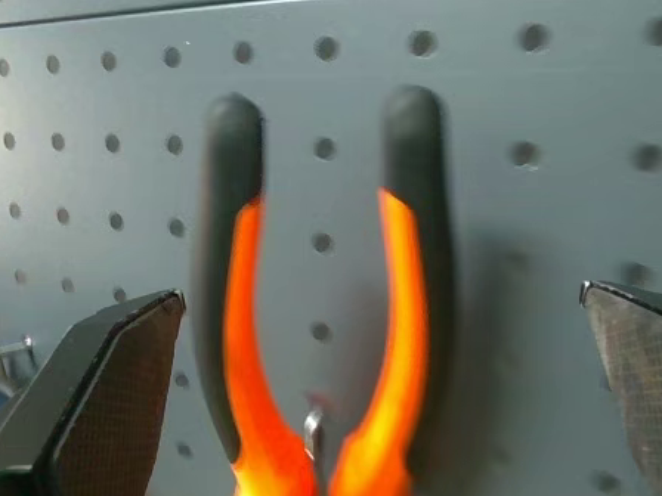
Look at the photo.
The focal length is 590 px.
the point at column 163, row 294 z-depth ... 10cm.
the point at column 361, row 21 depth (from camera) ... 15cm.
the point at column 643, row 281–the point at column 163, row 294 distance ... 10cm.
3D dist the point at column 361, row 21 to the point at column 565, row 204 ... 7cm.
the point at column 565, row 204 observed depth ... 13cm.
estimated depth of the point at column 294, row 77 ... 16cm.
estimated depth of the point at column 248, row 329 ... 12cm.
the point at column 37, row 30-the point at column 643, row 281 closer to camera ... The point at column 643, row 281.
